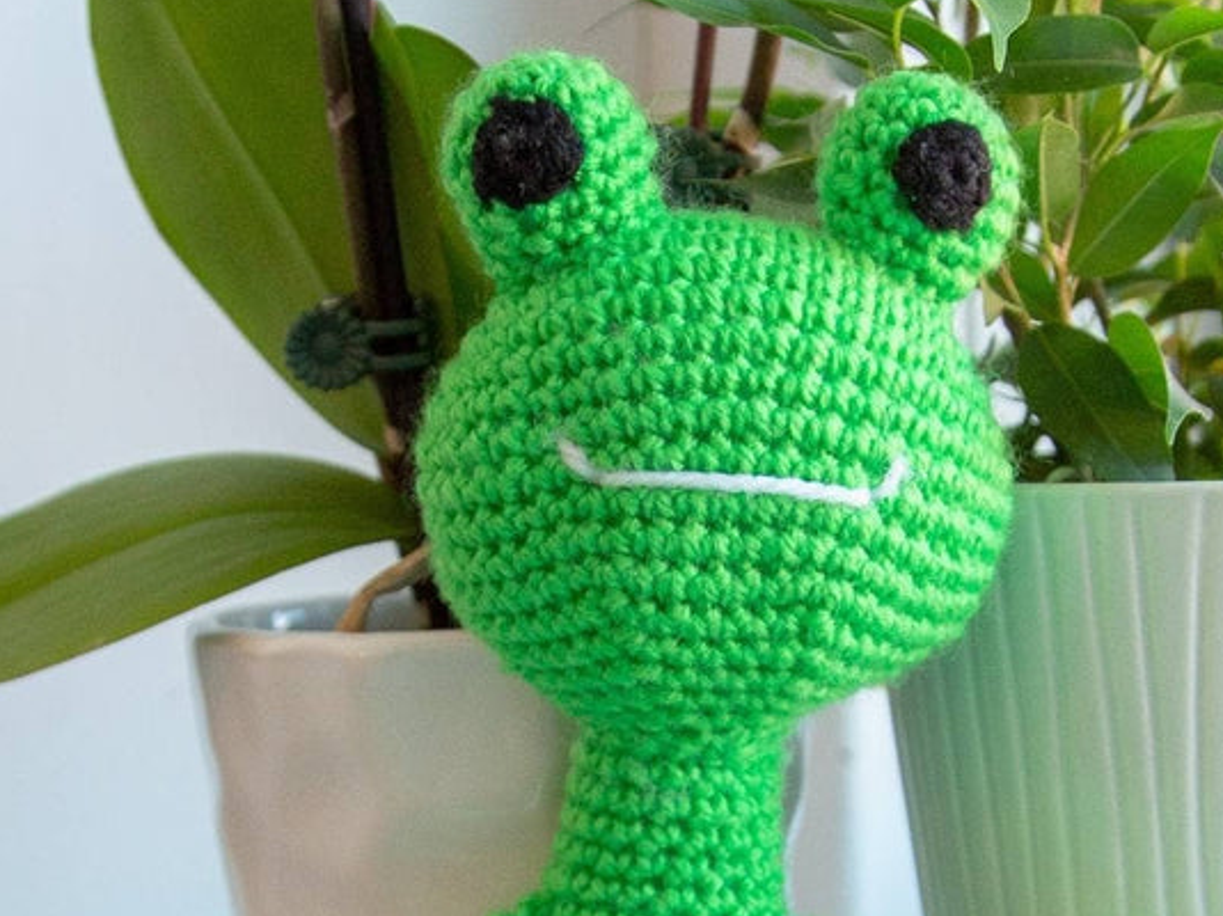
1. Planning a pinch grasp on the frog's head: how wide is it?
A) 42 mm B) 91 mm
B) 91 mm
